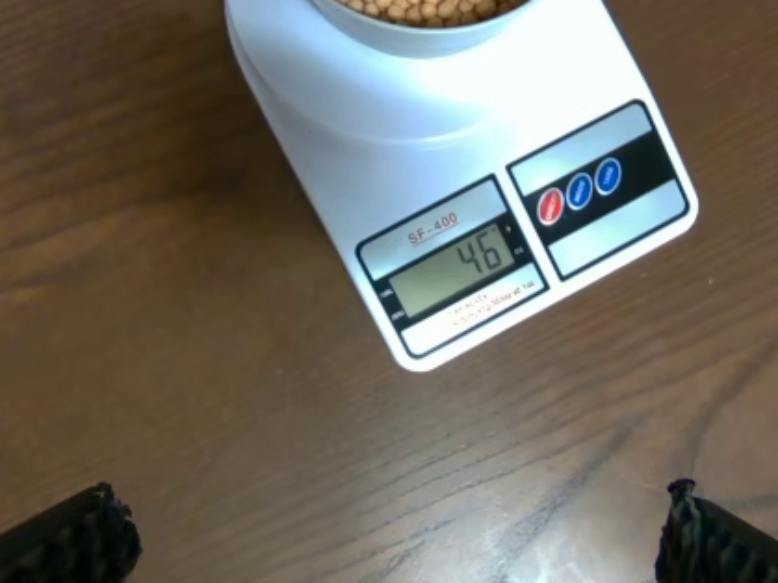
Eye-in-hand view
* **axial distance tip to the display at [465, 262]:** 17.1 centimeters
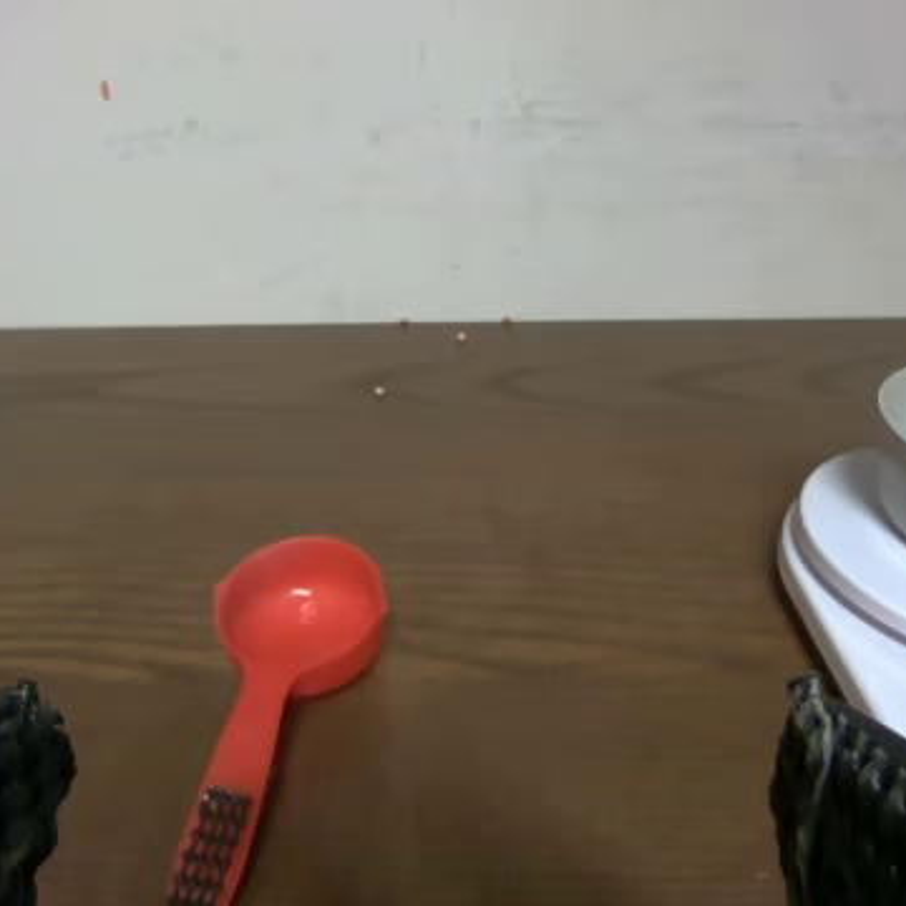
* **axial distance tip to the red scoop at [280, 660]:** 17.2 centimeters
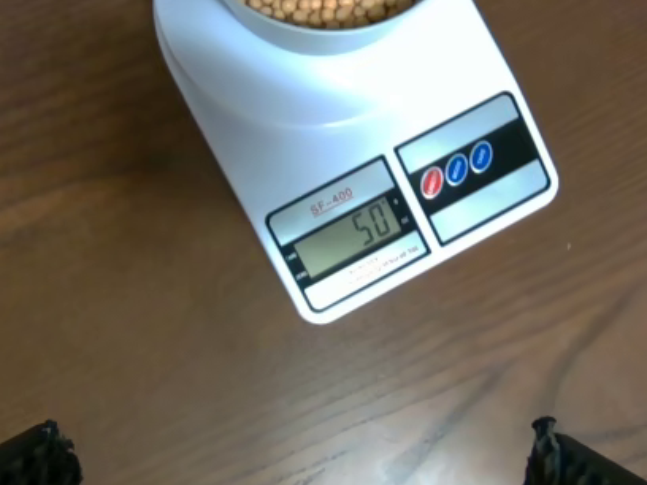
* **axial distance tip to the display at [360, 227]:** 17.1 centimeters
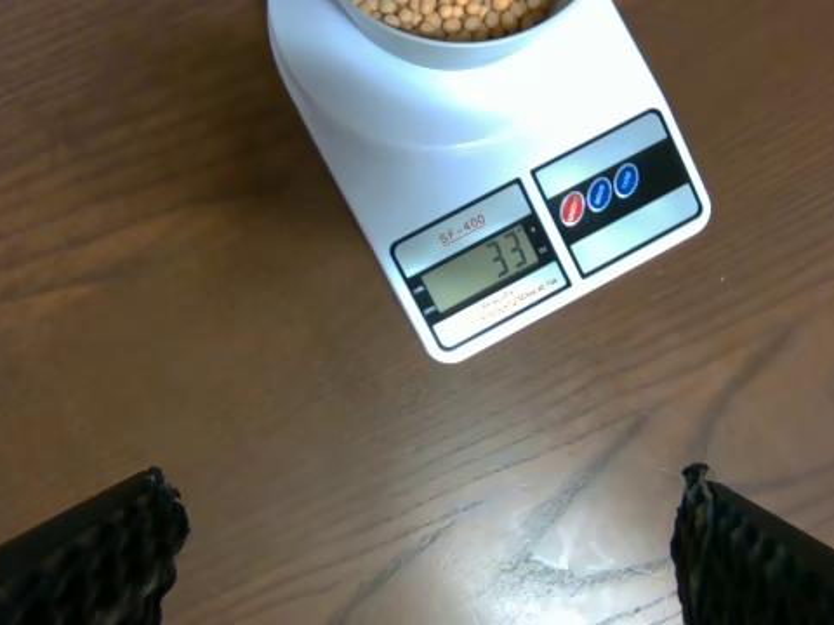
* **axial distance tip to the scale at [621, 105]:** 20.4 centimeters
